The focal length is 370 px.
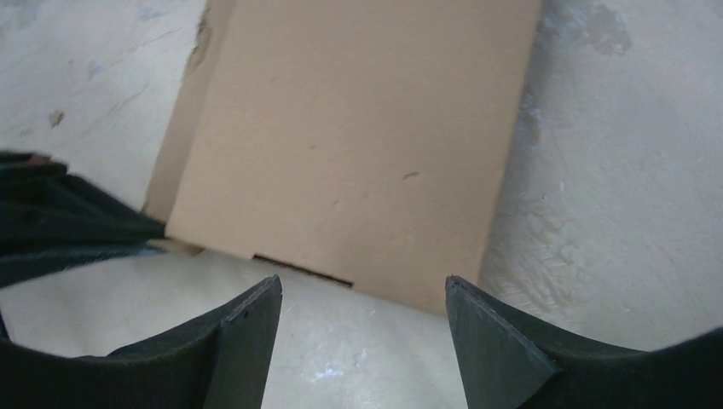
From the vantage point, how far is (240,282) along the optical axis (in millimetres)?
274

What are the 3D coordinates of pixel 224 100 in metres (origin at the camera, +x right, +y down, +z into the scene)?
(-0.087, -0.066, 0.223)

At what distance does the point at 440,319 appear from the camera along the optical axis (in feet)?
0.787

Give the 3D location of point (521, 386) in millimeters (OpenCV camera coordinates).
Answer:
(33, 38, 78)

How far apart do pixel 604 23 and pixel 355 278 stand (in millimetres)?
234

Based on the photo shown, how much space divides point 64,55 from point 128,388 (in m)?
0.418

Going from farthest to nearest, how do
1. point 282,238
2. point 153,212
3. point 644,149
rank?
point 153,212
point 644,149
point 282,238

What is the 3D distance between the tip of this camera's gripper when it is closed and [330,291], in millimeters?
117

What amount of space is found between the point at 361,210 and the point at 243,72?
113 millimetres

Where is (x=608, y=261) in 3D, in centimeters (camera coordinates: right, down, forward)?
(14.6, 3.1, 22.4)

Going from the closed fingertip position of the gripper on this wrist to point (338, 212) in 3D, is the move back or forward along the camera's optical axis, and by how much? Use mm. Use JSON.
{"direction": "forward", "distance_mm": 55}

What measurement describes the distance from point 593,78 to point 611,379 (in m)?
0.248

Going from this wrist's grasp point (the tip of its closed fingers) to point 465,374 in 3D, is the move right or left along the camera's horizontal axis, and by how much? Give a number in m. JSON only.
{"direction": "right", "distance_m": 0.034}

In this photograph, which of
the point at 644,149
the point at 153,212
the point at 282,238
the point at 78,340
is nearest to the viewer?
the point at 282,238

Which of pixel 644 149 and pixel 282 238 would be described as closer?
pixel 282 238

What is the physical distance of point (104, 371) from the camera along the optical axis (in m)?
0.049

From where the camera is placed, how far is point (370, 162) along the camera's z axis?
204 mm

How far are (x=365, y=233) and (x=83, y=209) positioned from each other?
6.88 inches

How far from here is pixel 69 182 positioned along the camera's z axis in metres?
0.236

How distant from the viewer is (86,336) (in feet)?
0.972

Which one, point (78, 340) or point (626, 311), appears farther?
point (78, 340)

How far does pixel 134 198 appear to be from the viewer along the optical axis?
11.96 inches

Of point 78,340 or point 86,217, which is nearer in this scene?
point 86,217

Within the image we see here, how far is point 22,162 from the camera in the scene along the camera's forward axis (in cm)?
21.9

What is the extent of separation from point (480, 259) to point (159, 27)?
33.3cm

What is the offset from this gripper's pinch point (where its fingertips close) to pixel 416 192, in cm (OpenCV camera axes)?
(2.7, -3.5, 4.8)

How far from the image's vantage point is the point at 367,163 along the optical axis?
0.670ft
